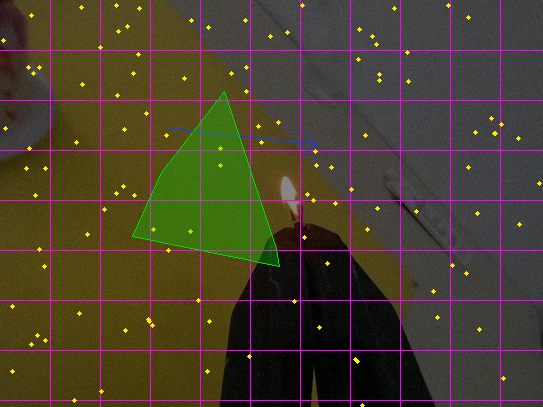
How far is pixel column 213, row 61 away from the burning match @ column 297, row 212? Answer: 39.1 cm
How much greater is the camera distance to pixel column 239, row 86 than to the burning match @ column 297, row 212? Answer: 33.3 cm
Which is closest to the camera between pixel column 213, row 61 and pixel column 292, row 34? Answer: Pixel column 213, row 61
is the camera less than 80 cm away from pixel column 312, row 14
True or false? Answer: True
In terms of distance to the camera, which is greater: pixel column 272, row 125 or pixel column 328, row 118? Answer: Pixel column 328, row 118
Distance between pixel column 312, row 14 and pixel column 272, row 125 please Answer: 29.2 cm
